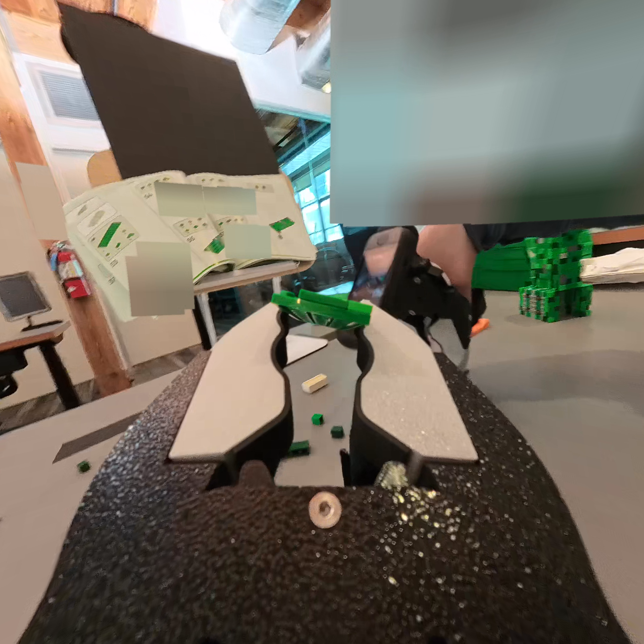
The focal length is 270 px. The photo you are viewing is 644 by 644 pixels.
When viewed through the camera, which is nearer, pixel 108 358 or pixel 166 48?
pixel 166 48

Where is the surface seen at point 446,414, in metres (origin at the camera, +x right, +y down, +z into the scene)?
(0.033, 0.025, 0.072)

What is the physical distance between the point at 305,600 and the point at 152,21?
14.736 ft

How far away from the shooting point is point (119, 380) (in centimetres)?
208.2

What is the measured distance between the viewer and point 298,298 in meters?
0.10

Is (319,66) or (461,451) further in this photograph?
(319,66)

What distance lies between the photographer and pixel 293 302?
4.03 inches

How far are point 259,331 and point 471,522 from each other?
81 millimetres

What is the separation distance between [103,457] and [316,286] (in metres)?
3.79

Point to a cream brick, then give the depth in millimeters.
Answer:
(314, 382), 353 millimeters

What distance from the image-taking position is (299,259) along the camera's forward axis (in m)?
0.51

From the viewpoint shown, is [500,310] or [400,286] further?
[500,310]

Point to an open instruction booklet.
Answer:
(217, 236)

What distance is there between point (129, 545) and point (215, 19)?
3.65 meters

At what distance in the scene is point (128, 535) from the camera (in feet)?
0.16

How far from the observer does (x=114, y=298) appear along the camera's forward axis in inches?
14.26

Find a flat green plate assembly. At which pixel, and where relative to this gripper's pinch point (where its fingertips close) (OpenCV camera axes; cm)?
(334, 303), offset (0.4, 0.2, -4.6)

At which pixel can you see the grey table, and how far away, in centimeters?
(556, 376), 28.4 centimeters

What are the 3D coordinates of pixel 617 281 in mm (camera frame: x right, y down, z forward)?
(567, -78, 518)

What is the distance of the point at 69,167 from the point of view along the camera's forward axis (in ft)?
9.21

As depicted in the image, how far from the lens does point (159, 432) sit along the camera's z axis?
0.07m
